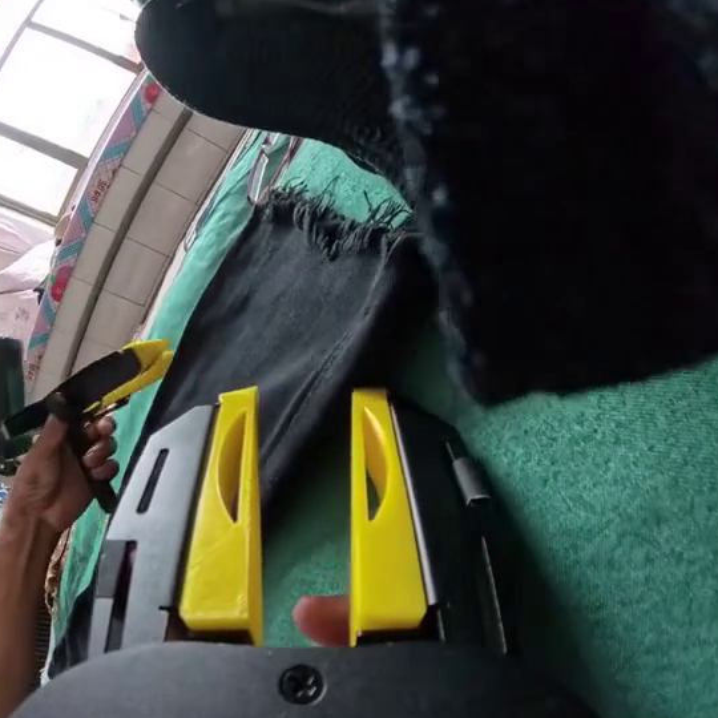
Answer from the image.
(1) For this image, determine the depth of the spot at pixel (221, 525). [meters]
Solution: 0.069 m
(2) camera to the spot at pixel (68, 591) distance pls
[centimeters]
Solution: 73.4 cm
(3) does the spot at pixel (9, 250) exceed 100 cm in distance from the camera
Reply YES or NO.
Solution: YES
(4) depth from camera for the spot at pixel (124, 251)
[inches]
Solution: 52.9 in
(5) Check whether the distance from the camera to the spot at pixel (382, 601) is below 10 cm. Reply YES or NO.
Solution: YES
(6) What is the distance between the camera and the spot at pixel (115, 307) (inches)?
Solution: 56.5 in
